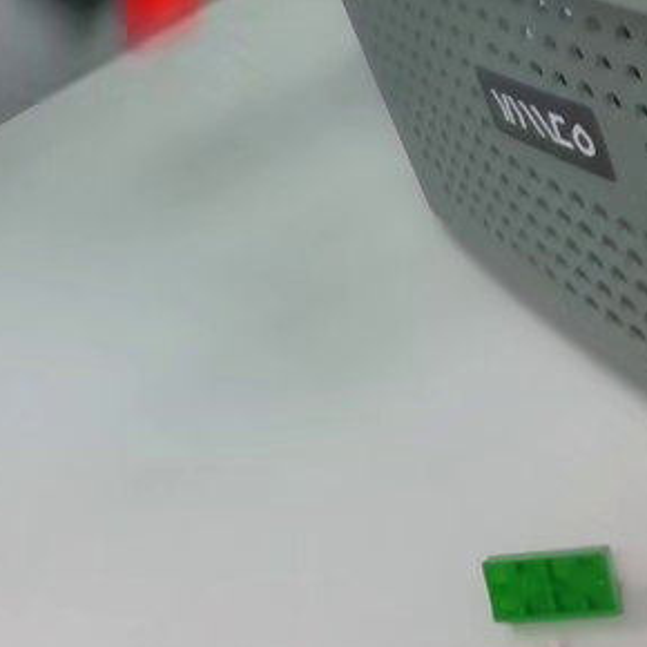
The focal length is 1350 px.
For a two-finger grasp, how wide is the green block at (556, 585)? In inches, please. Just about 0.7 in.
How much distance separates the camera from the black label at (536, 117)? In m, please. 0.359 m or so.
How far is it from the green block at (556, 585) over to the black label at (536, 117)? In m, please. It's about 0.123 m.
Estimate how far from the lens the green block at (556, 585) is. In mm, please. Depth: 354 mm.
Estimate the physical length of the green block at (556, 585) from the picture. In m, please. Somewhere around 0.031 m.
